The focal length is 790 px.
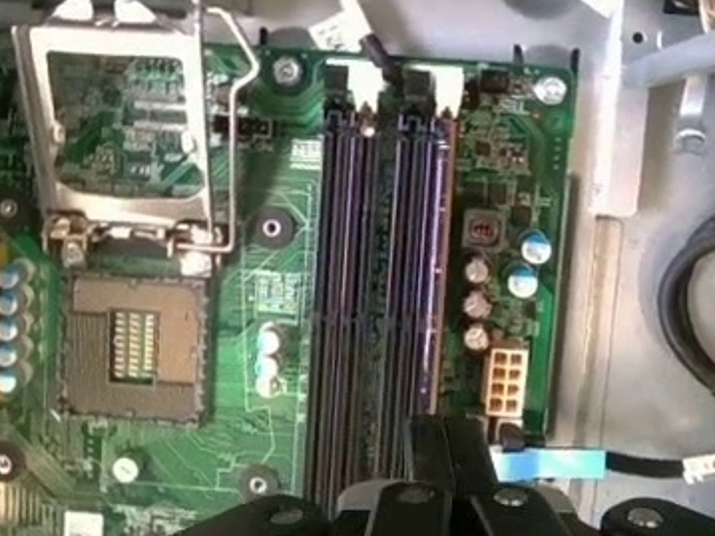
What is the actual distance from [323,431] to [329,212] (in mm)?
61

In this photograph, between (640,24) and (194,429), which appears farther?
(194,429)

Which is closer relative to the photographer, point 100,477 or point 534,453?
point 534,453

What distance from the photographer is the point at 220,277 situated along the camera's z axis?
223 millimetres

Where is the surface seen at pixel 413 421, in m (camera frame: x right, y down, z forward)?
(0.011, 0.031, 0.160)

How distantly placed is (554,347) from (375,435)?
0.058 meters

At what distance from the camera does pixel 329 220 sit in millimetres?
213

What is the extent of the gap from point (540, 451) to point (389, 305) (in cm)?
5.5

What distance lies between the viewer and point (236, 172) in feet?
0.714

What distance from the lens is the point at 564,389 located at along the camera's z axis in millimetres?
233

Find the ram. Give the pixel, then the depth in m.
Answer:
(407, 277), 0.214 m

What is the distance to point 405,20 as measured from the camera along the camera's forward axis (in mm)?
219

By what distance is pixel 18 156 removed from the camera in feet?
0.725

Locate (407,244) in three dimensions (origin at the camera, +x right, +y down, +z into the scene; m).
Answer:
(0.014, -0.007, 0.212)

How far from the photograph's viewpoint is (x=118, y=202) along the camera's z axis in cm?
21.3

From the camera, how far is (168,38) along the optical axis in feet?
0.619

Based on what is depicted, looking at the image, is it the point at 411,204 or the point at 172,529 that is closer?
the point at 411,204

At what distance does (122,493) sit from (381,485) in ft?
0.436
